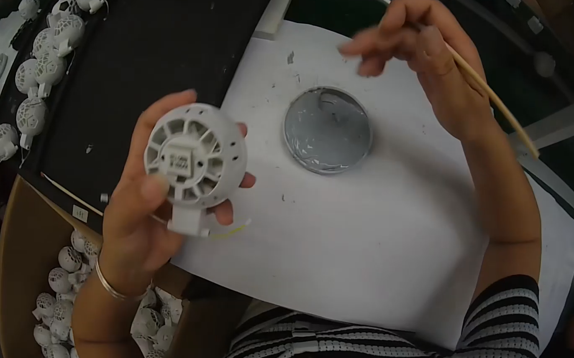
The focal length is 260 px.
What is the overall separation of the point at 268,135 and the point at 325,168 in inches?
2.99

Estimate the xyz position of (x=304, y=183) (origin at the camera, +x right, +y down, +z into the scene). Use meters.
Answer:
(0.019, 0.005, 0.285)

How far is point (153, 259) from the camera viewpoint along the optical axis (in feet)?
0.563

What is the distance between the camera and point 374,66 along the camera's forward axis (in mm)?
155

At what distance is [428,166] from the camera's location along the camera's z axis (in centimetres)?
28.4

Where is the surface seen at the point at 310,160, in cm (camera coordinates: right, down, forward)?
(2.5, -2.0, 27.2)

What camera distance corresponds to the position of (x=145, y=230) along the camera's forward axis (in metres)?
0.150

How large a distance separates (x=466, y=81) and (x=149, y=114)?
0.198m

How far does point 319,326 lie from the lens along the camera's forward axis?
30.9 cm

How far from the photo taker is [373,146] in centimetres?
28.6

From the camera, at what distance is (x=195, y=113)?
13.1cm

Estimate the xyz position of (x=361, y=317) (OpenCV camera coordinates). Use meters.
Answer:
(0.088, 0.164, 0.263)

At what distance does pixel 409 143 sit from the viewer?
28.9cm

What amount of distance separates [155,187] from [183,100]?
0.056 m

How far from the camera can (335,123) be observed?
283 mm
